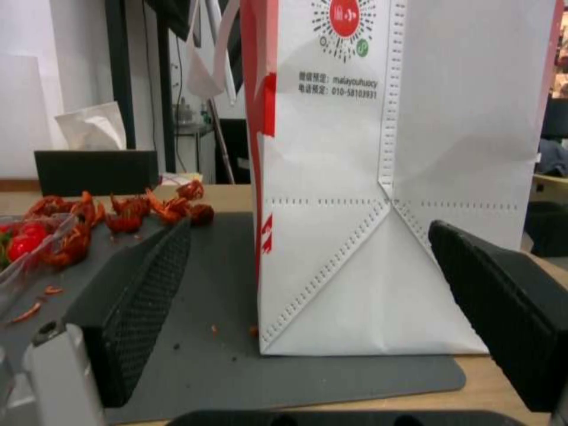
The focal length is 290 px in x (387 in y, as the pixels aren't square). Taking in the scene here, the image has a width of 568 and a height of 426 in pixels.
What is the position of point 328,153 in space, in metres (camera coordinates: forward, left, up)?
(0.207, -0.030, 0.031)

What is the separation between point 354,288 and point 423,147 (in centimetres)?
9.5

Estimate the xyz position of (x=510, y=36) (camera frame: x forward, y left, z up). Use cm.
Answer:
(19.4, -15.3, 8.9)

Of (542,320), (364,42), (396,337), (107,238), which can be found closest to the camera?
(542,320)

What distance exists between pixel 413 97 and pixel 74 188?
0.727 meters

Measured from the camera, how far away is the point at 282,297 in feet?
0.729

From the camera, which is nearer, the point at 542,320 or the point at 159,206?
the point at 542,320

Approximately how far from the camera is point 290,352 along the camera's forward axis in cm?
23.2

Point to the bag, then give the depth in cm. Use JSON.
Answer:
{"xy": [367, 207], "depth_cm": 21.6}

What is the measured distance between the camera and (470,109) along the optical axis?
205 mm

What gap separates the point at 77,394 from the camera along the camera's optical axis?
6.4cm

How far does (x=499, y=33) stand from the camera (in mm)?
194

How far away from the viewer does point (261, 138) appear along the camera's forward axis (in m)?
0.208

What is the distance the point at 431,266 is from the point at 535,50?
0.434 ft

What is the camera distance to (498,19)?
0.193m

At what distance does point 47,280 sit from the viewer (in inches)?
12.72

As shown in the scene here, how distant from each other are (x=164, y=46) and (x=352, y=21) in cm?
122.8

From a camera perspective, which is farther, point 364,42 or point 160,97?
point 160,97
